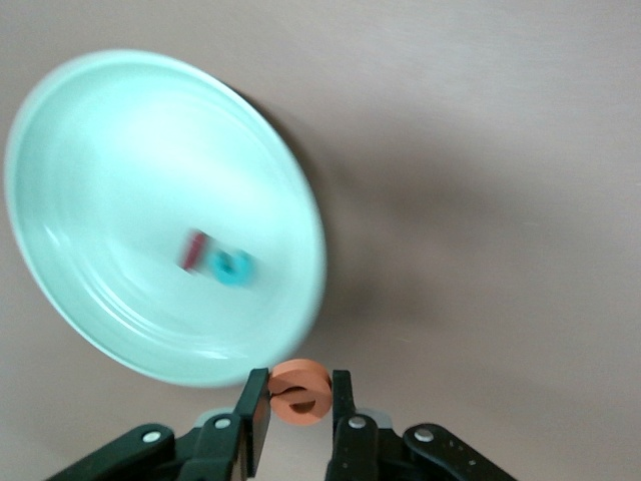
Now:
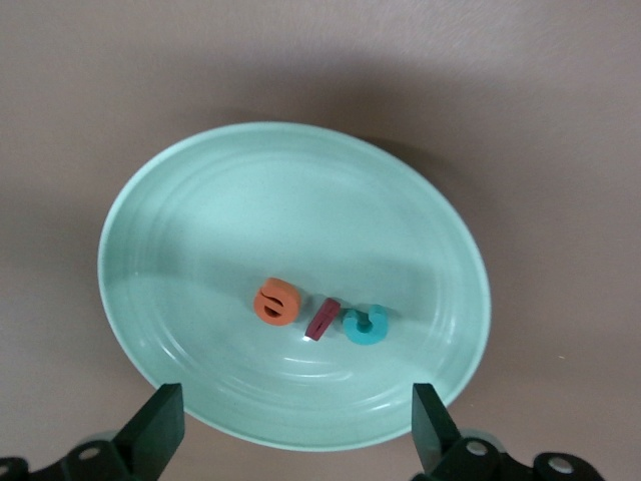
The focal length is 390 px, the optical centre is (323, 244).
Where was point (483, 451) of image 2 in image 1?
on the gripper
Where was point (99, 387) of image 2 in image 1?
[5, 288]
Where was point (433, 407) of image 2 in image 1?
on the gripper
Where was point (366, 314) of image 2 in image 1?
[230, 256]
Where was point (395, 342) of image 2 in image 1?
[255, 291]
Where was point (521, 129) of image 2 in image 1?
[375, 112]
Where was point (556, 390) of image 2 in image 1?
[399, 376]
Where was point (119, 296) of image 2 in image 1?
[25, 191]
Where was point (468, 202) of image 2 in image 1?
[329, 170]
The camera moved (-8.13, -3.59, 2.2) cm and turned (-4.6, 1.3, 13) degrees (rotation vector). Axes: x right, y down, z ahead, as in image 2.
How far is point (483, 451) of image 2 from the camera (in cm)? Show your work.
In image 1: it moves with the camera, so can't triangulate
Depth by eye ≈ 10.1 cm
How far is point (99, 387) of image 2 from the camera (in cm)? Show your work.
In image 1: (5, 288)
Lens distortion: small
Without the rotation = (5, 288) rotated by (4.6, -1.3, -13) degrees = (9, 329)
Parallax in x = 9 − 99 = -90 px
Pixels from centre = 9 − 323 = -314 px
Depth = (focal length × move right − pixels from centre × move ahead) / parallax = (390 × (-8.13) − (-314) × 2.2) / (-90) = (-3170.7 − (-690.8)) / (-90) = -2479.9 / (-90) = 27.6 cm
